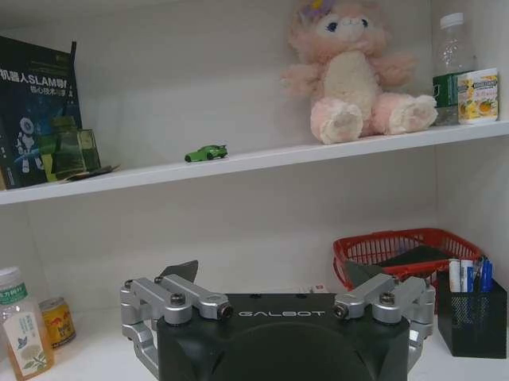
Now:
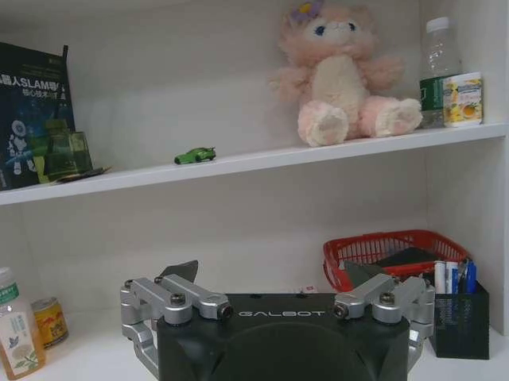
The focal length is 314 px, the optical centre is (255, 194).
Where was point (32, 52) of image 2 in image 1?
[39, 49]
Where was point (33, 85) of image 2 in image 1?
[40, 82]
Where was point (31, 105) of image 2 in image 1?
[39, 102]
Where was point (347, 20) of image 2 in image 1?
[359, 16]
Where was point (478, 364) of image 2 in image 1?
[495, 363]
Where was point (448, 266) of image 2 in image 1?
[464, 264]
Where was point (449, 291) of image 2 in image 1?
[465, 290]
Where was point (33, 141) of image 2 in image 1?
[41, 139]
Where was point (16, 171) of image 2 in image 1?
[24, 170]
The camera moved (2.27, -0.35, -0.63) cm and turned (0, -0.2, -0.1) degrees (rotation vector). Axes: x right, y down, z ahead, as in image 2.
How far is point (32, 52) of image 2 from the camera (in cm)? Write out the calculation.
Same point in image 1: (39, 49)
Lens distortion: small
Without the rotation = (39, 49) rotated by (0, 0.2, 0.1) degrees = (41, 49)
Parallax in x = 41 - 32 = 9 px, too small to triangulate
Depth by eye ≈ 60.5 cm
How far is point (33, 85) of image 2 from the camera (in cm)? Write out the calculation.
Same point in image 1: (40, 82)
Lens distortion: small
Without the rotation = (40, 82) rotated by (0, 0.2, 0.1) degrees = (42, 82)
Parallax in x = 42 - 33 = 9 px, too small to triangulate
Depth by eye ≈ 60.8 cm
